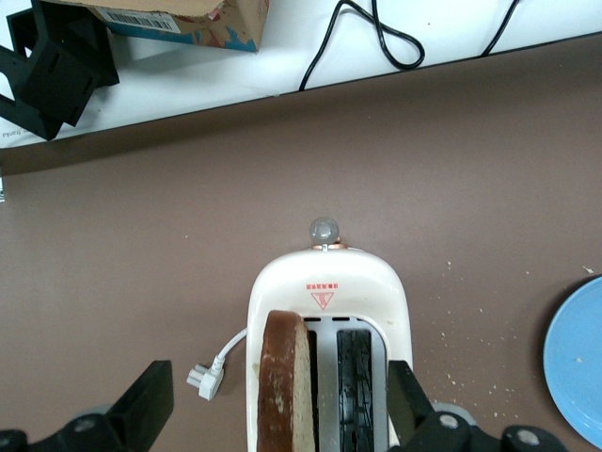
Where does the blue plate @ 574,339 sit laterally compared with the fingertips? In mm, please. Number only. Use signs: + is right.
308

Along the approach direction, how far is the bread slice @ 285,418 past the fingertips? In mm, please. Number only.
19

Robot, how far forward along the approach axis is the blue plate @ 574,339 from your fingertips? In mm, please. Number only.
229

Along the hand's up/down axis, how far is the bread slice @ 285,418 from the gripper's pointing line? In mm, please. Number only. Positive means down.
36

